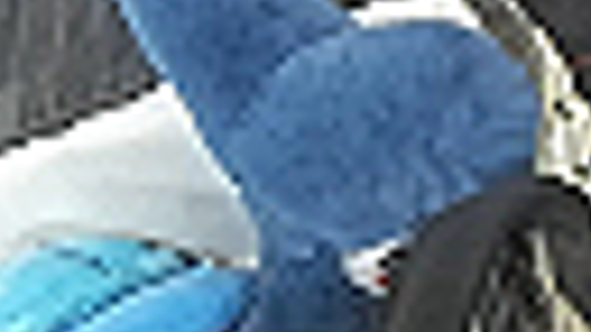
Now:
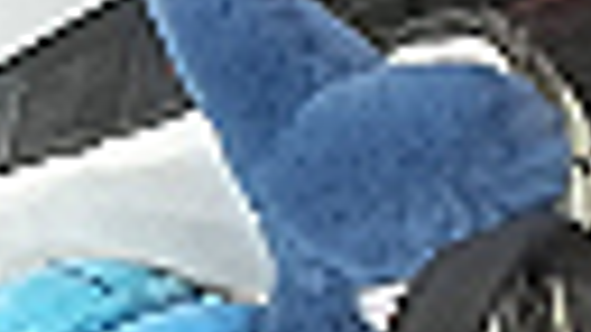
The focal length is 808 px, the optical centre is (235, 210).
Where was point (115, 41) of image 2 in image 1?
out of view
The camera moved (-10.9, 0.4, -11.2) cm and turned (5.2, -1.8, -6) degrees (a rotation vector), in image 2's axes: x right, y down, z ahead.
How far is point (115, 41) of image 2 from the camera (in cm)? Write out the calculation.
Match in image 1: out of view, so can't triangulate
Depth by eye ≈ 185.2 cm
